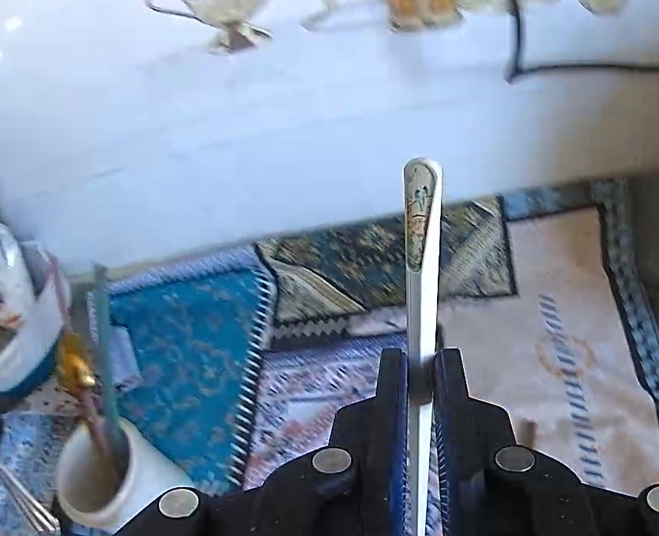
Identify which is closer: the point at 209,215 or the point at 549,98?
the point at 549,98

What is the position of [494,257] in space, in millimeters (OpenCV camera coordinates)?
(158, -10, 452)

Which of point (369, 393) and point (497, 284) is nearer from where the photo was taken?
point (369, 393)

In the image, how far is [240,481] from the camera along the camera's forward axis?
37.9 centimetres

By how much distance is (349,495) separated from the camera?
7.5 cm

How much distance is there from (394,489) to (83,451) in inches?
14.23

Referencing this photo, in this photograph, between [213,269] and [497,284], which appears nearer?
[497,284]

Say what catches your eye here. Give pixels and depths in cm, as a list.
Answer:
- white chopstick (421,261): 12.1 cm
- patterned cloth (583,323): 38.4 cm
- cup (98,485): 34.3 cm

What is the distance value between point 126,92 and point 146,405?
0.301 meters

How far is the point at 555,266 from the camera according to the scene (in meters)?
0.429

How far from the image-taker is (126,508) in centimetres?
29.3

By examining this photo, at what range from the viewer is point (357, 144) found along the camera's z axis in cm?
40.8

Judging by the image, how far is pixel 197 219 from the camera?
49.2 centimetres

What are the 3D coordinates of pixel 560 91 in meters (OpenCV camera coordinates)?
(0.183, -0.143, 0.342)

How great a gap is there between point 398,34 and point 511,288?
252mm

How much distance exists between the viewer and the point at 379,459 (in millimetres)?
80

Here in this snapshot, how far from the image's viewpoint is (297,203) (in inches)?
18.23

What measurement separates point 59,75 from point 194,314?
11.55 inches
